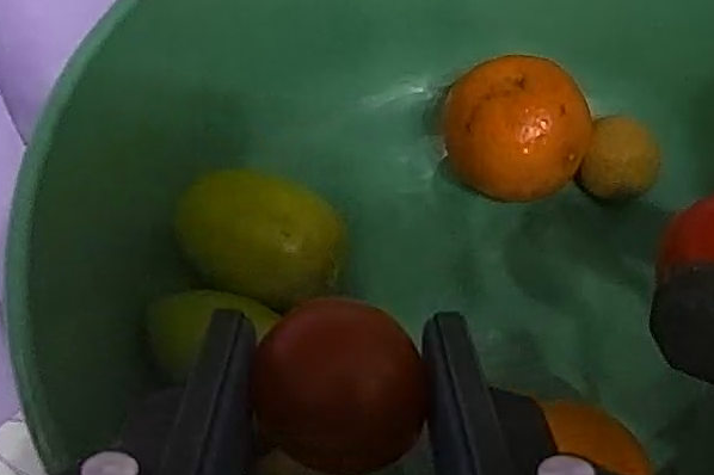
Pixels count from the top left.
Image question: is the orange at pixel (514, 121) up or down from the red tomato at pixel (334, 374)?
up

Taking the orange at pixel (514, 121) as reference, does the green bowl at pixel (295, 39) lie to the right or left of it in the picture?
left

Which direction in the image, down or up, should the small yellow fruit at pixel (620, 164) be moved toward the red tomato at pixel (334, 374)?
down

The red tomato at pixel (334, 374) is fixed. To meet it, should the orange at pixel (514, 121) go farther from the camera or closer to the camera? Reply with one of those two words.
closer

